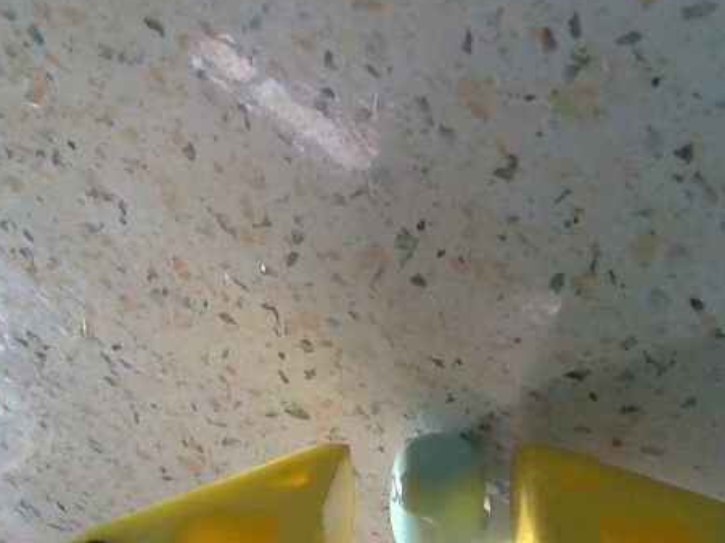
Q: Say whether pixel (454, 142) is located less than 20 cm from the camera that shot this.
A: yes
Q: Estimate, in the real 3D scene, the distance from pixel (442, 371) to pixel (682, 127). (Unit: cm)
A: 4.9 cm
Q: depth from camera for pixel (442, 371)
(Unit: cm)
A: 9.6 cm
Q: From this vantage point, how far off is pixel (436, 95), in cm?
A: 7.4 cm
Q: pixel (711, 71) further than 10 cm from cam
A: no
